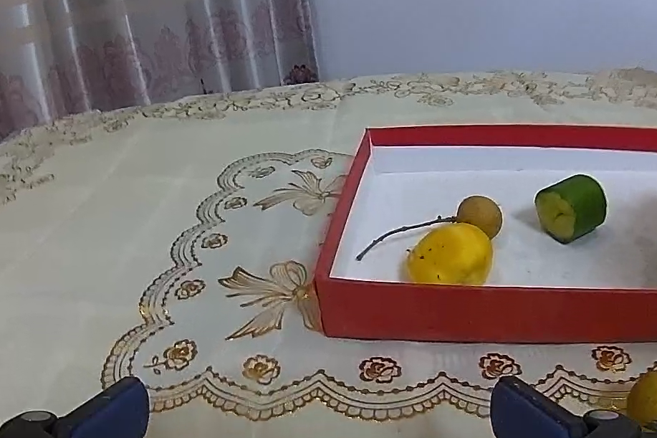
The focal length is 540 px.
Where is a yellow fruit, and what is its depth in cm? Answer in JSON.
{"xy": [454, 253], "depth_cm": 25.1}
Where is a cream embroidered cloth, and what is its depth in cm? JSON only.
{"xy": [152, 240], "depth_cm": 35.2}
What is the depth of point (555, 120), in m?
0.457
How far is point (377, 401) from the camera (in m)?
0.214
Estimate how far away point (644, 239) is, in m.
0.279
